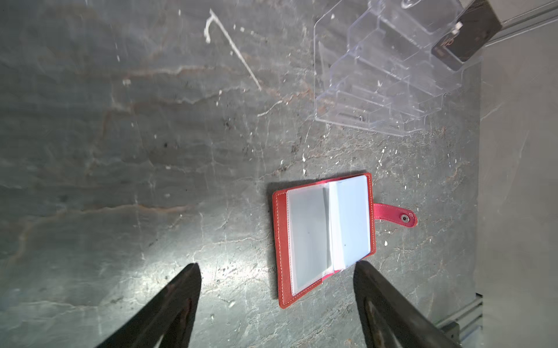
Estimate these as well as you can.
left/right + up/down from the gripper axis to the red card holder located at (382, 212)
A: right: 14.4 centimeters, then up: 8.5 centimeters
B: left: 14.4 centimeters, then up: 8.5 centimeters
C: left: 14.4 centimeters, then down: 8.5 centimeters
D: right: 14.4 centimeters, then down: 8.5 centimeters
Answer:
D
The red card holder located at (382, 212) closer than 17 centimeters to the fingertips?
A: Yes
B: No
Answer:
B
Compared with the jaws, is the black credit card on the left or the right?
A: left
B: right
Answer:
B
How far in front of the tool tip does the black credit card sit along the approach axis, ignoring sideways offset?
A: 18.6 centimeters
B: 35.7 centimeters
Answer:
A
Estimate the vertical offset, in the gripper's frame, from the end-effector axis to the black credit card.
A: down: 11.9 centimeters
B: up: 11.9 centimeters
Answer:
B
